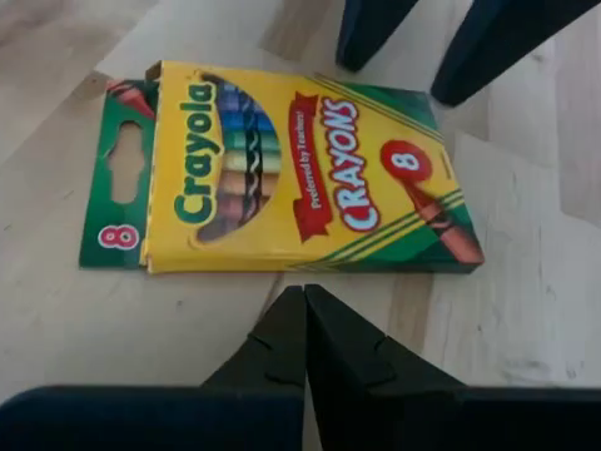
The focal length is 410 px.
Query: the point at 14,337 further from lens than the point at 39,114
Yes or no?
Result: No.
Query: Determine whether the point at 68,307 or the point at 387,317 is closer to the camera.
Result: point at 68,307
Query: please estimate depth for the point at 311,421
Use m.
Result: 0.095
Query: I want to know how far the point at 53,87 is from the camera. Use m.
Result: 0.122
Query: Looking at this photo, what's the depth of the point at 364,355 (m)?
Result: 0.069
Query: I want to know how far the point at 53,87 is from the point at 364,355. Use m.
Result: 0.123
